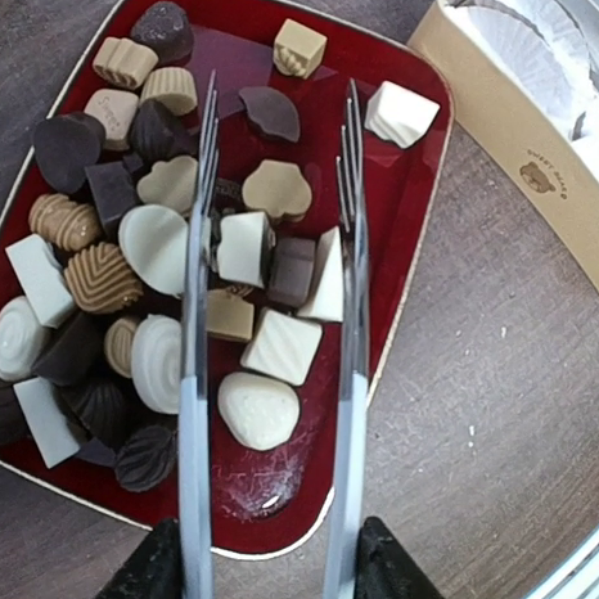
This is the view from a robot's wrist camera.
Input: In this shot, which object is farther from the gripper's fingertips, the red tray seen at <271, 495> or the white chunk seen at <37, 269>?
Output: white chunk
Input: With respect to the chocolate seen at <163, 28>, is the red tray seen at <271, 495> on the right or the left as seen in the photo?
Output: right
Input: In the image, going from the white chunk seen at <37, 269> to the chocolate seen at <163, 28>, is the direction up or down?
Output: up
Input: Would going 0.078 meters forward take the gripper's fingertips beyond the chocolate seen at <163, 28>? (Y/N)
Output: N
